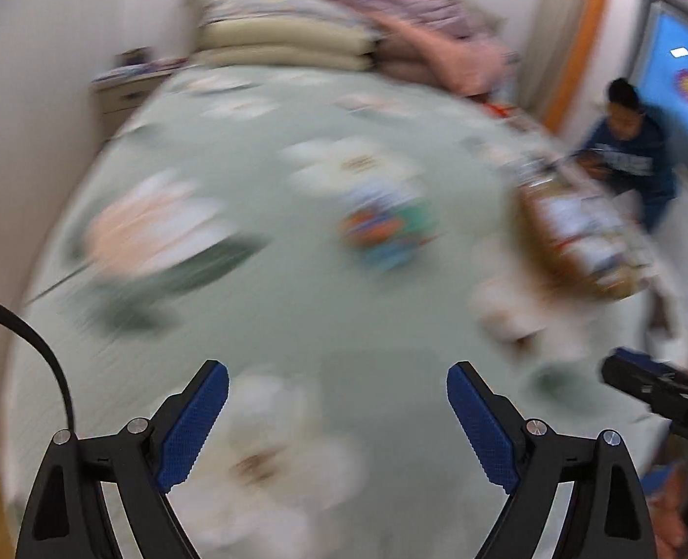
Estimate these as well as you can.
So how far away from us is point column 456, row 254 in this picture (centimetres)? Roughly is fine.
33cm, roughly.
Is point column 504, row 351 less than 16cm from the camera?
nope
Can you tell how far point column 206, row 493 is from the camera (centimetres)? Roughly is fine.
I'd say 14cm.
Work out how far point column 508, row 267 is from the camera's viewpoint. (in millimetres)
Roughly 335mm from the viewpoint.
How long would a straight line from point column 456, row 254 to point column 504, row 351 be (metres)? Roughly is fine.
About 0.12m.
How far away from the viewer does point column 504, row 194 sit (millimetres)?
Somewhere near 473mm.
